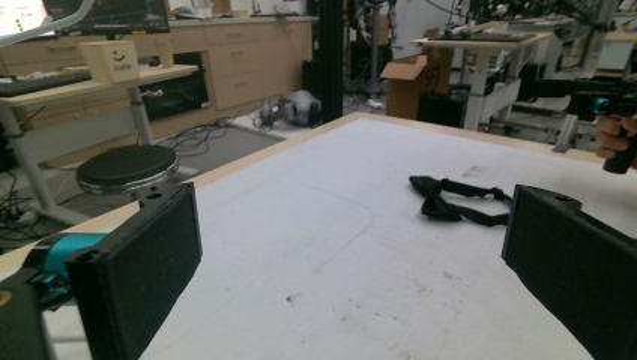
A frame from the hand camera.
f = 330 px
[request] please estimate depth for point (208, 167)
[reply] I'd estimate 2041 mm.
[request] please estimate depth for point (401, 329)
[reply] I'd estimate 247 mm.
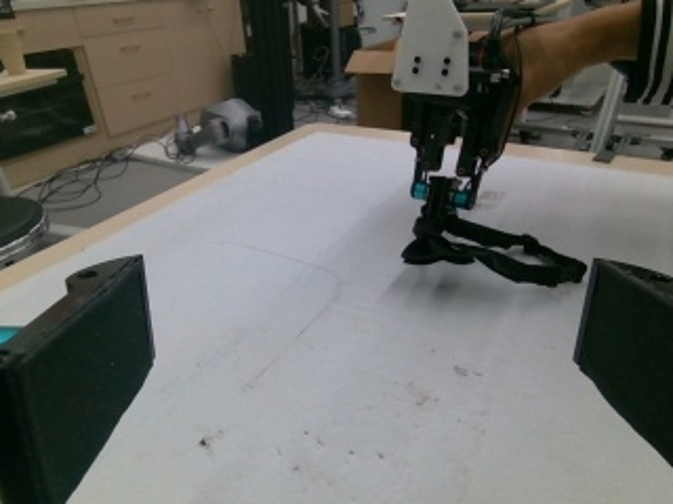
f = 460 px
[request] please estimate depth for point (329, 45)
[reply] I'd estimate 3541 mm.
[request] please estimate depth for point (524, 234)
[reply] I'd estimate 375 mm.
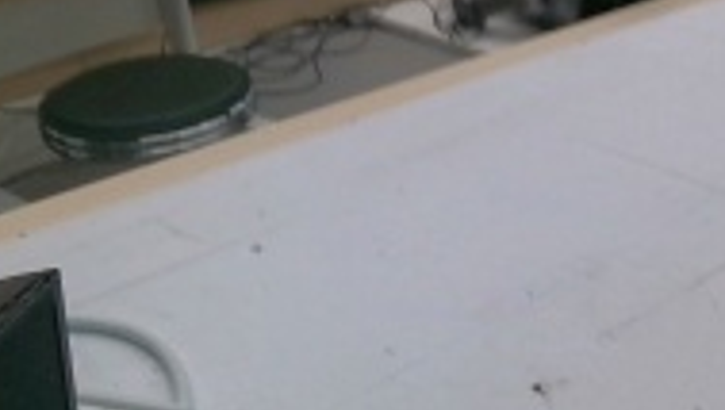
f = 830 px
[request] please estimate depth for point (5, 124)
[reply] I'd estimate 2313 mm.
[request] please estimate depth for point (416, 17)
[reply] I'd estimate 2805 mm.
